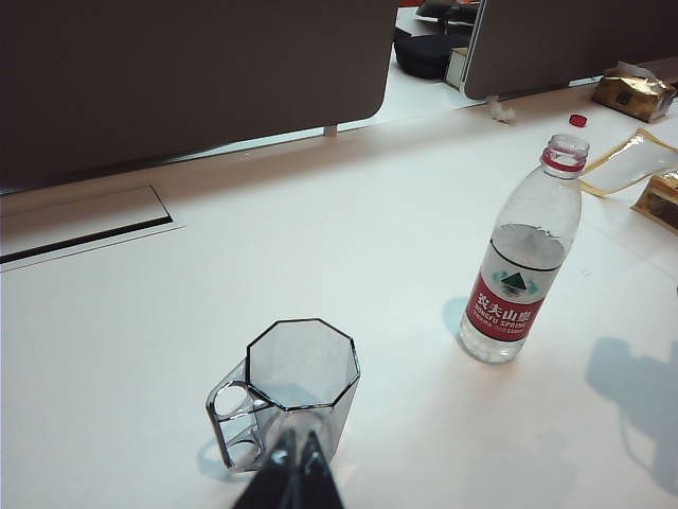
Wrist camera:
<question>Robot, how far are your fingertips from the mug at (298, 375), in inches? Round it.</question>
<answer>12in.</answer>
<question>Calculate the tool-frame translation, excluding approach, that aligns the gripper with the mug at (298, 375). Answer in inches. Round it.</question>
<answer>1in left / 8in down.</answer>
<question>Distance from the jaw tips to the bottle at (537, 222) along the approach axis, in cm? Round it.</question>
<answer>27cm.</answer>
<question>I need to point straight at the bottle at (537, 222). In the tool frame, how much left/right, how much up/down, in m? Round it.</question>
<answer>0.15m right / 0.08m down.</answer>
